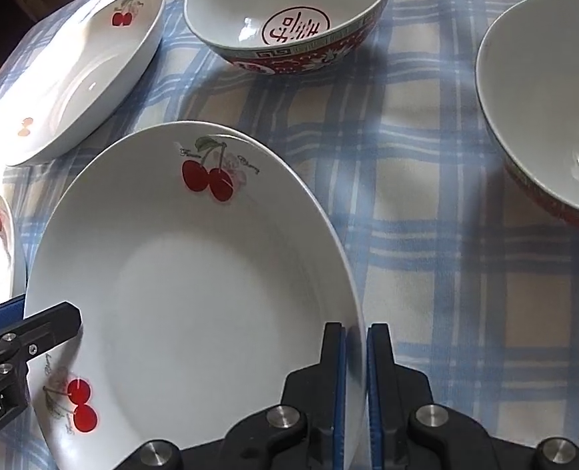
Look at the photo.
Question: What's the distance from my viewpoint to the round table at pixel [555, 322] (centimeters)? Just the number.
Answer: 13.0

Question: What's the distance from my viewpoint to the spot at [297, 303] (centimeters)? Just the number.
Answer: 15.0

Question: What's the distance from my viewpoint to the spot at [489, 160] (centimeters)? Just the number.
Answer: 16.4

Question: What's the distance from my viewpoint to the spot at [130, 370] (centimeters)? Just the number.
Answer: 18.3

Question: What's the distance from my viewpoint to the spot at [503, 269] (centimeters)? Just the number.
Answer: 14.5

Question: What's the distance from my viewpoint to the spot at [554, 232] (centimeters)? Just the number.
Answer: 14.2

